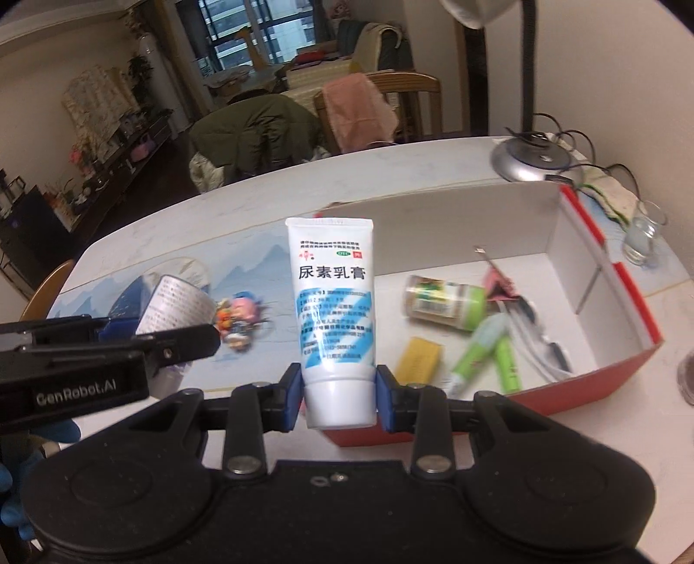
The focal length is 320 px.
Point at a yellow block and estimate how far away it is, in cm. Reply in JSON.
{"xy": [418, 357], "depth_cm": 27.9}
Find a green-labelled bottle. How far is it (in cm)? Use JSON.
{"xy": [444, 299], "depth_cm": 29.9}
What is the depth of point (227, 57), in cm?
354.2
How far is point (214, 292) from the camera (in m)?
0.445
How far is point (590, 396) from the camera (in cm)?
21.3
